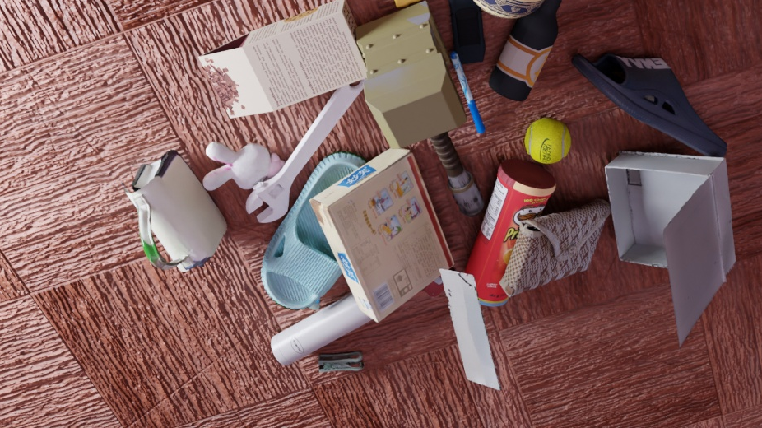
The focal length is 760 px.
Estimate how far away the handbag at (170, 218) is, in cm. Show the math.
Opposite edges: (147, 163), (198, 266)
True span across the line of sight ≈ 15.8 cm
Apparent span = √((198 − 147)² + (266 − 163)²) = 115 px
Distance from the camera = focal length × true span ÷ apparent span = 760 × 15.8 ÷ 115 = 104.4 cm
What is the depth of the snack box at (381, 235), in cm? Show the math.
Opposite edges: (354, 171), (412, 297)
True span across the line of sight ≈ 20.2 cm
Apparent span = √((412 − 354)² + (297 − 171)²) = 139 px
Distance from the camera = focal length × true span ÷ apparent span = 760 × 20.2 ÷ 139 = 110.4 cm
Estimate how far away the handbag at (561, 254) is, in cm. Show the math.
Opposite edges: (507, 295), (608, 202)
True span across the line of sight ≈ 20.3 cm
Apparent span = √((608 − 507)² + (295 − 202)²) = 137 px
Distance from the camera = focal length × true span ÷ apparent span = 760 × 20.3 ÷ 137 = 112.6 cm
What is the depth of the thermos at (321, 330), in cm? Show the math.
Opposite edges: (273, 354), (359, 308)
True span across the line of sight ≈ 15.5 cm
Apparent span = √((359 − 273)² + (354 − 308)²) = 98 px
Distance from the camera = focal length × true span ÷ apparent span = 760 × 15.5 ÷ 98 = 120.2 cm
